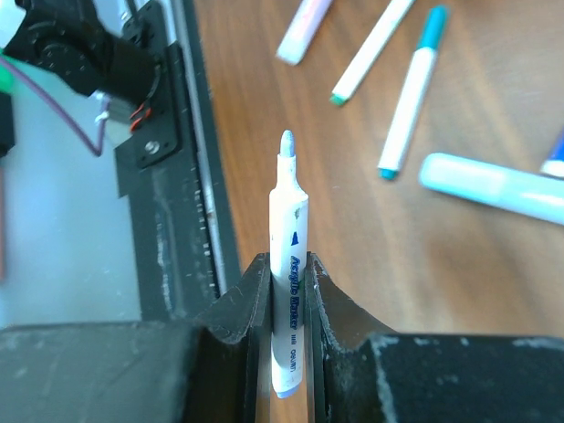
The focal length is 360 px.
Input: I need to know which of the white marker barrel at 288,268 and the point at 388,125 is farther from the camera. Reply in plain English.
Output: The point at 388,125 is the more distant one.
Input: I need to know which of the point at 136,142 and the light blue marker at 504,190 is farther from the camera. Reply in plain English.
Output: The point at 136,142 is the more distant one.
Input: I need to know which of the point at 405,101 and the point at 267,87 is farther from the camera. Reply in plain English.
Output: The point at 267,87 is the more distant one.
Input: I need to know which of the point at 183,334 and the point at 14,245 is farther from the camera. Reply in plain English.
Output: The point at 14,245 is the more distant one.
